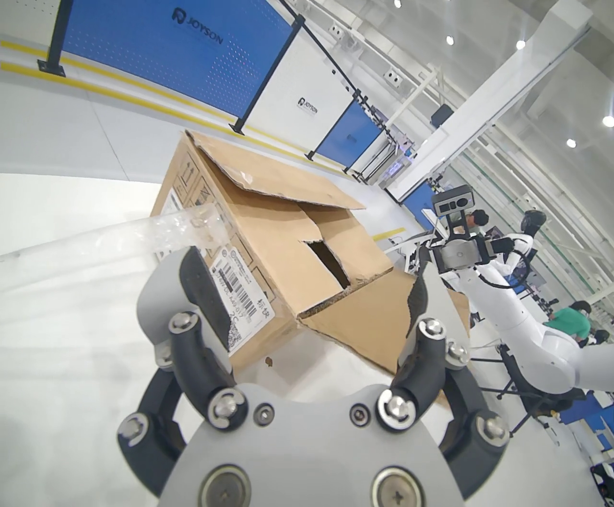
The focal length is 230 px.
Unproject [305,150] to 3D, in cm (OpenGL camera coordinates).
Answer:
(-10.9, 156.4, -343.7)

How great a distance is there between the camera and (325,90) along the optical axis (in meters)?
2.700

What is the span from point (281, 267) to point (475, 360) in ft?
10.880

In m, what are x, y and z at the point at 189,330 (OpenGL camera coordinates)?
(-0.041, -0.025, -0.075)

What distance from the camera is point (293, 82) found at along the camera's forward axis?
235.0 centimetres

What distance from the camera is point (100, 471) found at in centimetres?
16.2

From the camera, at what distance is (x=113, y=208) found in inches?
12.27

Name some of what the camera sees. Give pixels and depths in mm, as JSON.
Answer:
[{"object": "box", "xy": [268, 240], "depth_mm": 219}]

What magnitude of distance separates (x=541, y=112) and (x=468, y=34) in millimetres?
3282

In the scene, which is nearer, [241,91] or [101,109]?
[101,109]

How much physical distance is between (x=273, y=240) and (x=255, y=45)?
2424mm

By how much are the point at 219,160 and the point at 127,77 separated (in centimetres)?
214.2

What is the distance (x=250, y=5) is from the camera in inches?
61.95

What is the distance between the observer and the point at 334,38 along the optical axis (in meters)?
6.129

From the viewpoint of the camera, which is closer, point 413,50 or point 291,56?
point 291,56

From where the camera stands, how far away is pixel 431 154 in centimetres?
637.5

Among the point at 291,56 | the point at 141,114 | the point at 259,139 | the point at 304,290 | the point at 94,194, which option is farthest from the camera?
the point at 259,139

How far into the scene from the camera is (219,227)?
208 millimetres
